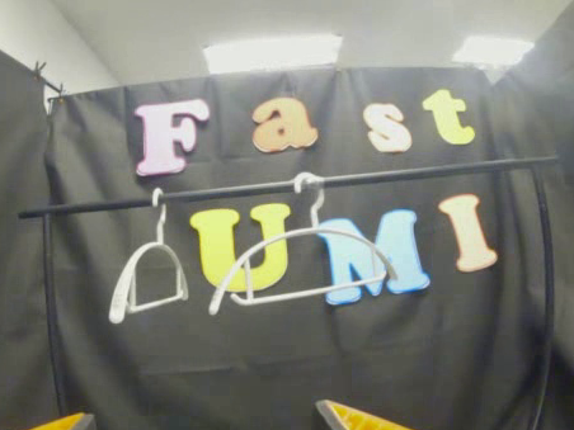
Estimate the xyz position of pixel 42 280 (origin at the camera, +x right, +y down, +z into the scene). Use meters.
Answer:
(-0.792, 0.258, 1.142)

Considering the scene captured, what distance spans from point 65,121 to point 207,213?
736 millimetres

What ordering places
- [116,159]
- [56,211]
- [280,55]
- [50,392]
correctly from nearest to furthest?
[56,211], [50,392], [116,159], [280,55]

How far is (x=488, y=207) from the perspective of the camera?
4.198 feet

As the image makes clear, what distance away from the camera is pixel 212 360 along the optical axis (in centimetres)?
111.4

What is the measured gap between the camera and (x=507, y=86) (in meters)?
1.475

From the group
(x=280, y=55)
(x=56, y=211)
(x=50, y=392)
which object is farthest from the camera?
(x=280, y=55)

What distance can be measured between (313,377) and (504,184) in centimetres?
95.8

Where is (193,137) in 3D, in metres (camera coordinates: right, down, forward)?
(-0.327, -0.317, 1.398)

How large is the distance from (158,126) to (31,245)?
0.671 metres

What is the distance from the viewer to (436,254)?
1216 millimetres

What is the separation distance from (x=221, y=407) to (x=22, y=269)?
0.801 metres

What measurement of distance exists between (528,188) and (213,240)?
3.708 ft

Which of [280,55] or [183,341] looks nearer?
[183,341]

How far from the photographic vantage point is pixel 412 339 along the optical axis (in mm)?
1126

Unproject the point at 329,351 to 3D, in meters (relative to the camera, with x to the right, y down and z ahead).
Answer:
(0.140, 0.447, 1.119)

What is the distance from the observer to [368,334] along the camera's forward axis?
113.3 cm

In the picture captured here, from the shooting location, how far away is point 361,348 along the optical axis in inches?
44.02

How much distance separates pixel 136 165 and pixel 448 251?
1109mm

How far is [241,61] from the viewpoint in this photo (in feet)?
11.709

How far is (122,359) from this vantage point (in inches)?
43.25

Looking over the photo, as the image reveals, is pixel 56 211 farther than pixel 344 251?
No

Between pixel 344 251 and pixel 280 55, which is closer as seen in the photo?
pixel 344 251
